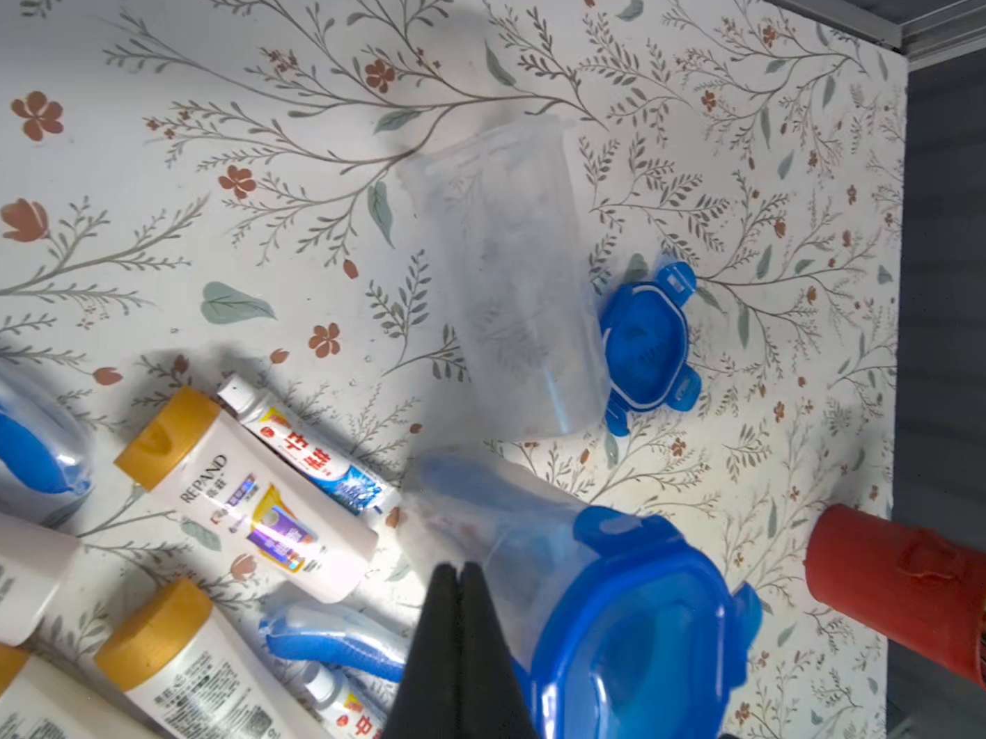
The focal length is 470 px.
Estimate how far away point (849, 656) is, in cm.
48.5
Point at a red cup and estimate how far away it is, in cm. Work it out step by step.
Location: (911, 584)
Edge pixels: (888, 637), (926, 530)
Span in the image = √((926 − 888)² + (637 − 530)²) = 114 px
True span ≈ 9.0 cm
Depth = focal length × true span ÷ span in the image = 470 × 9.0 ÷ 114 = 37.1 cm
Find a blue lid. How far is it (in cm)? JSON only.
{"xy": [646, 340], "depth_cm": 33.6}
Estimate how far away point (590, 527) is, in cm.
14.8
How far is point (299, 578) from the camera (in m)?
0.218
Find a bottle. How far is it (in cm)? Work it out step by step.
Location: (196, 462)
Edge pixels: (151, 422), (355, 586)
Span in the image = √((355 − 151)² + (586 − 422)²) = 262 px
True span ≈ 11.7 cm
Depth = focal length × true span ÷ span in the image = 470 × 11.7 ÷ 262 = 21.0 cm
